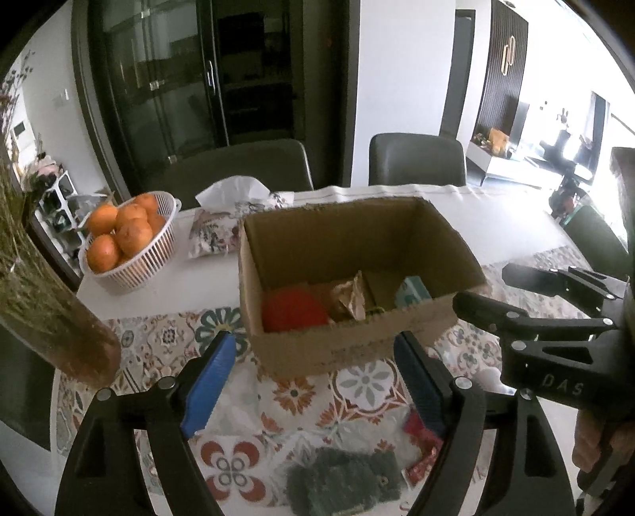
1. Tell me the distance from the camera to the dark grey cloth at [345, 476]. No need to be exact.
7 inches
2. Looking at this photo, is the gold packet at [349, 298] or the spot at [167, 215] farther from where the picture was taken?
The spot at [167, 215]
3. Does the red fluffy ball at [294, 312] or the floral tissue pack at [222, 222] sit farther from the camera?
The floral tissue pack
